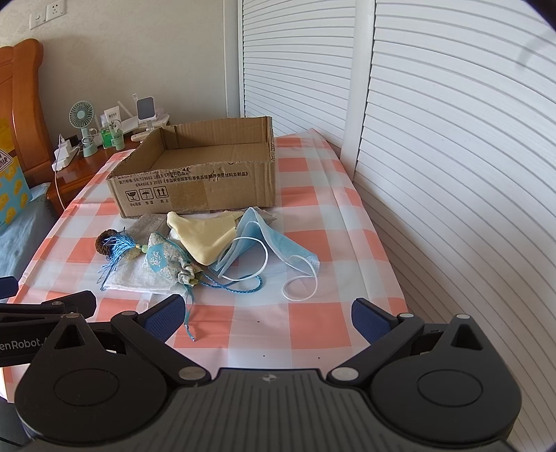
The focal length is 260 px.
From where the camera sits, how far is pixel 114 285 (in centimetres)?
26.9

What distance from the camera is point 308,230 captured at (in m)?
0.34

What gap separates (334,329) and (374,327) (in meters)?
0.14

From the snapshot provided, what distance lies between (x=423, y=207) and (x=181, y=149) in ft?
1.66

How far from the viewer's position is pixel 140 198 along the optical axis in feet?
1.15

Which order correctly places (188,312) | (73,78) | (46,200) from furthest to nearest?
(73,78) → (46,200) → (188,312)

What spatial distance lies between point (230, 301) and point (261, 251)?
7.9 centimetres

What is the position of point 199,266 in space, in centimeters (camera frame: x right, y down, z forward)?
(-7.7, 3.1, 28.2)

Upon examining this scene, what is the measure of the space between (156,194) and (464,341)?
0.38m

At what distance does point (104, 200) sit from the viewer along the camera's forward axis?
0.42m

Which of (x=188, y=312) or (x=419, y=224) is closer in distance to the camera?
(x=188, y=312)

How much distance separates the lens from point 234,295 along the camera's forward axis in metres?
0.27

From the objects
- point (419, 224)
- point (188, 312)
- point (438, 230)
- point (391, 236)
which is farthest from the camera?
point (391, 236)

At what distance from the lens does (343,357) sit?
203 millimetres

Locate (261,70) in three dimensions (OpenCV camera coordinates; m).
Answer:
(-0.024, -0.618, 0.804)

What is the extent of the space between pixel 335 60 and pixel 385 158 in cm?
27.1

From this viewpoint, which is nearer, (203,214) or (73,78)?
(203,214)

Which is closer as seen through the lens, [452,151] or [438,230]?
[452,151]

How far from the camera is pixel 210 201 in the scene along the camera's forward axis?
0.36 metres

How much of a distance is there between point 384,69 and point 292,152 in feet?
0.85

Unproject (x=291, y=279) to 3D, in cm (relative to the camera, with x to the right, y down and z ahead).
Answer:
(2.6, 4.4, 28.3)

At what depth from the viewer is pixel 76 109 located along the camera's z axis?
0.64m

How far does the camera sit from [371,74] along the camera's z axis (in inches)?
14.33
